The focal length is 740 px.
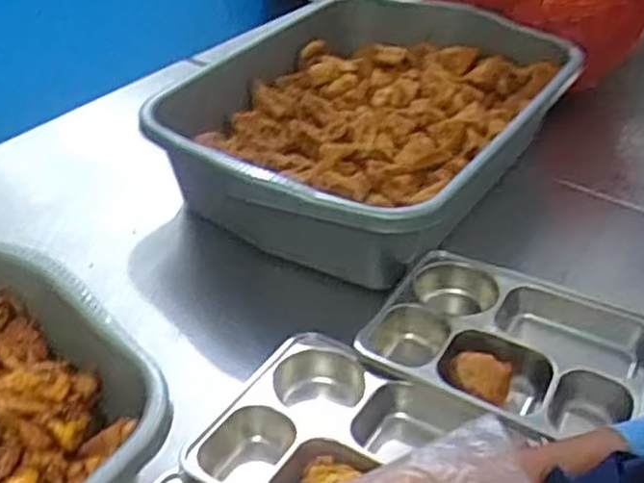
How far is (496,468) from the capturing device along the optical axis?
433 mm

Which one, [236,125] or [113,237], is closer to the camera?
[236,125]

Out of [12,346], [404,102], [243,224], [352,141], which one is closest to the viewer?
[12,346]

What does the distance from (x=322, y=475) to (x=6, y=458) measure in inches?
11.05

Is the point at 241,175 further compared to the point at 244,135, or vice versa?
the point at 244,135

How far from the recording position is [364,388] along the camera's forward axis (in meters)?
0.793

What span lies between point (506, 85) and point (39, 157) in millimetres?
864

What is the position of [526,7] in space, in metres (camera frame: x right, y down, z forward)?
(0.449, -0.517, 1.663)

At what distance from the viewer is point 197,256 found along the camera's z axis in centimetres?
106.5

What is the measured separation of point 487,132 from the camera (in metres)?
1.149

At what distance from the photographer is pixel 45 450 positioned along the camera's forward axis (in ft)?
2.057

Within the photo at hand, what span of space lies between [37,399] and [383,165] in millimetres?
627

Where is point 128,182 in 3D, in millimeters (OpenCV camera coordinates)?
(-386, -118, 1463)

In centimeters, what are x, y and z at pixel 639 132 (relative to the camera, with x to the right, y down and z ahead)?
(63.2, -21.8, 151.6)

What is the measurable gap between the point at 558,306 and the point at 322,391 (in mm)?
316

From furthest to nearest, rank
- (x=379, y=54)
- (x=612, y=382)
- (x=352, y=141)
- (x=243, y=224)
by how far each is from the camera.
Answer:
(x=379, y=54)
(x=352, y=141)
(x=243, y=224)
(x=612, y=382)

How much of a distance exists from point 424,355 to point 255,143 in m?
0.448

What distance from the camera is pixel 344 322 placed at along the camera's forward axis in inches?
40.47

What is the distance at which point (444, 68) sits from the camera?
52.94 inches

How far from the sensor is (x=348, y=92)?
1317 millimetres

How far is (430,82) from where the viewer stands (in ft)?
4.320

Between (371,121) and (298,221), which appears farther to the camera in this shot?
(371,121)

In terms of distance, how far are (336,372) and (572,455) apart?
376mm
